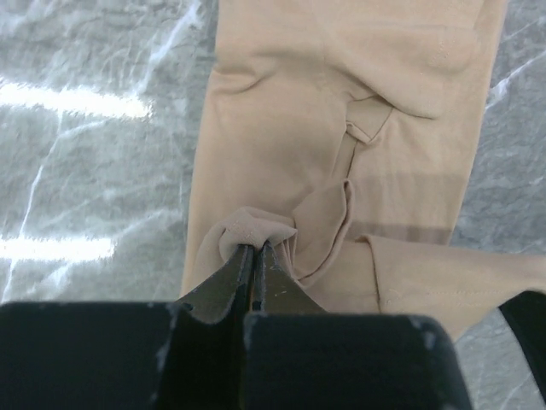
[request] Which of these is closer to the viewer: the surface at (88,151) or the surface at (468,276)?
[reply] the surface at (468,276)
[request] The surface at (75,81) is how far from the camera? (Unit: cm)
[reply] around 20.2 cm
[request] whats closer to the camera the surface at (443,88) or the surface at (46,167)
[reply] the surface at (46,167)
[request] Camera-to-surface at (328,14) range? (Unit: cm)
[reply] around 22.5 cm
